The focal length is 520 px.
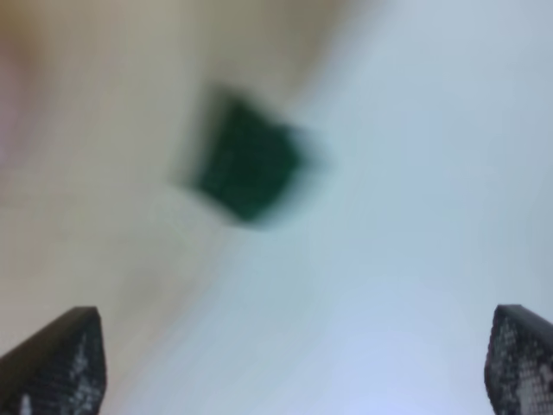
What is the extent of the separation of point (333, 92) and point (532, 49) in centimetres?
9.3

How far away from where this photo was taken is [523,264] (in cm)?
25.4

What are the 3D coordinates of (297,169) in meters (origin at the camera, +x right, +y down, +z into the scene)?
(0.010, -0.020, 0.264)

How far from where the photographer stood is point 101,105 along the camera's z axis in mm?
272

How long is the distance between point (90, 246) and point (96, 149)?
2.04 inches

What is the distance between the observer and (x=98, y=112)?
0.273 meters

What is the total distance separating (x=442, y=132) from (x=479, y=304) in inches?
3.36

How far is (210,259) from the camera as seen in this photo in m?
0.275

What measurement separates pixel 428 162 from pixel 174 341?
0.160 metres

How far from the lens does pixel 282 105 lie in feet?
0.858

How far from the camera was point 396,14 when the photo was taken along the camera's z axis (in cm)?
25.0

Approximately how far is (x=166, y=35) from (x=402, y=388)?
21.2 cm

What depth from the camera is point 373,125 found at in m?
0.256

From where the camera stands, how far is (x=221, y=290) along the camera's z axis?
10.82 inches

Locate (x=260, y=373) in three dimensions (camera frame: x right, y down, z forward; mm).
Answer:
(-9, 84, 270)

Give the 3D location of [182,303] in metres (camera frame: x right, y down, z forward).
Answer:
(-0.051, 0.051, 0.279)

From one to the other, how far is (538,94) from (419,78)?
0.180 feet

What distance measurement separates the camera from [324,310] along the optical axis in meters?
0.265
